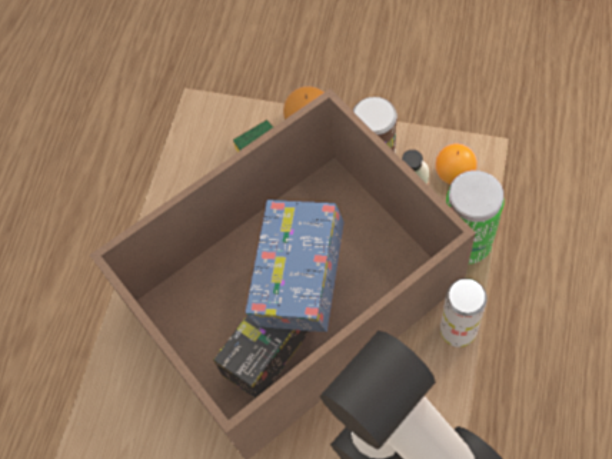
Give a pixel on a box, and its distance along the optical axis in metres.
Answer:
[296, 266], 1.116 metres

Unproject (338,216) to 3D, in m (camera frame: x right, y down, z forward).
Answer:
(0.044, -0.017, 1.159)

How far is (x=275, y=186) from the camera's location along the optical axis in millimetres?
1299

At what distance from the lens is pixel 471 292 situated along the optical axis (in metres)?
1.101

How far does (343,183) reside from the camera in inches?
52.61

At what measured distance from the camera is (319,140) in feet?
4.215

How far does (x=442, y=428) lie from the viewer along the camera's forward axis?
841 millimetres

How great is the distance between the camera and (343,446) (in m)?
0.951

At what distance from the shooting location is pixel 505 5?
2.601 metres

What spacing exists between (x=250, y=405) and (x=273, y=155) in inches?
14.77

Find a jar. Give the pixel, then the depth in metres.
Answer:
[478,208], 1.133 metres

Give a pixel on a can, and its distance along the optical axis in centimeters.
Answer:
[462,312], 109.1 centimeters

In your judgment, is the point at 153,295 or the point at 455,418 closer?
the point at 455,418

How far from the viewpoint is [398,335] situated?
3.988ft

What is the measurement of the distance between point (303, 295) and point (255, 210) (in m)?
0.255

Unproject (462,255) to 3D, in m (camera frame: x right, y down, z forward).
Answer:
(0.210, 0.035, 1.135)

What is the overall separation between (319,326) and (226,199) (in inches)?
9.57

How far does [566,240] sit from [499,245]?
0.181 m
